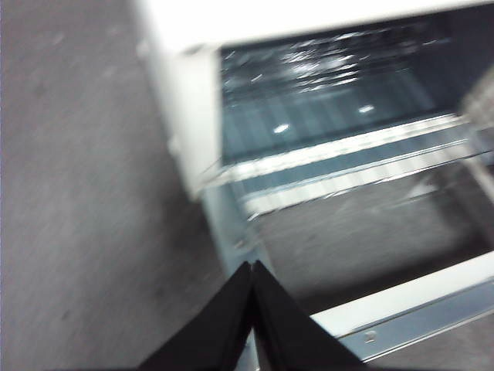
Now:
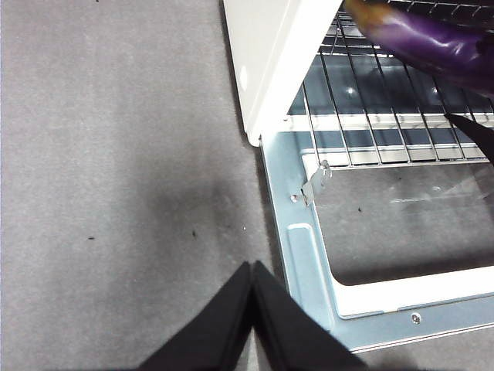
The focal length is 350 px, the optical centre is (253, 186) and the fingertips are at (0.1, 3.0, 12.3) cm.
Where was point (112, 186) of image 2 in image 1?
[78, 263]
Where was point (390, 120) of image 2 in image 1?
[329, 148]
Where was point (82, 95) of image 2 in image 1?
[40, 185]
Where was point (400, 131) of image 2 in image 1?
[343, 156]
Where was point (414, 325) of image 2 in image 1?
[370, 343]
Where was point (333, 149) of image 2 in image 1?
[274, 189]
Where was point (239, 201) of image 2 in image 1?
[198, 253]
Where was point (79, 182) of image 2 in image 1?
[48, 265]
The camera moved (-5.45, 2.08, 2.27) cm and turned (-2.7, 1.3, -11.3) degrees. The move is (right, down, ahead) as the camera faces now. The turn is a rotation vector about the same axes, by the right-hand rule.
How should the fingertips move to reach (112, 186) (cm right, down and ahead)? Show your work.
Same point in image 1: (78, 263)
Lens distortion: small
With the camera's turn undone = (78, 263) rotated by (2.7, -1.3, 11.3) degrees = (59, 210)
Disparity in x = 59 − 112 = -53 px
Pixels from centre = 59 − 253 = -194 px
Depth = (focal length × move right − pixels from centre × move ahead) ÷ disparity = (350 × (-5.45) − (-194) × 2.27) ÷ (-53) = (-1907.5 − (-440.38)) ÷ (-53) = -1467.12 ÷ (-53) = 27.7 cm
Right of the camera = (x − centre x) × depth ÷ focal length = (112 − 253) × 27.7 ÷ 350 = -11.2 cm
Down from the camera = (y − centre y) × depth ÷ focal length = (186 − 186) × 27.7 ÷ 350 = 0.0 cm
From the fingertips = (right, down, depth) − fingertips = (-11.2, 0.0, 27.7) − (0.1, 3.0, 12.3) = (-11.3, -3.0, 15.4) cm
If I closed now, would that point be between the fingertips? no
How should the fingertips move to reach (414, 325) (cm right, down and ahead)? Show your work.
Same point in image 1: (370, 343)
Lens distortion: small
With the camera's turn undone = (370, 343) rotated by (2.7, -1.3, 11.3) degrees = (329, 341)
Disparity in x = 329 − 414 = -85 px
Pixels from centre = 329 − 253 = 76 px
Depth = (focal length × move right − pixels from centre × move ahead) ÷ disparity = (350 × (-5.45) − 76 × 2.27) ÷ (-85) = (-1907.5 − 172.52) ÷ (-85) = -2080.02 ÷ (-85) = 24.5 cm
Right of the camera = (x − centre x) × depth ÷ focal length = (414 − 253) × 24.5 ÷ 350 = 11.3 cm
Down from the camera = (y − centre y) × depth ÷ focal length = (325 − 186) × 24.5 ÷ 350 = 9.7 cm
From the fingertips = (right, down, depth) − fingertips = (11.3, 9.7, 24.5) − (0.1, 3.0, 12.3) = (11.2, 6.7, 12.2) cm
If I closed now, would that point be between the fingertips? no
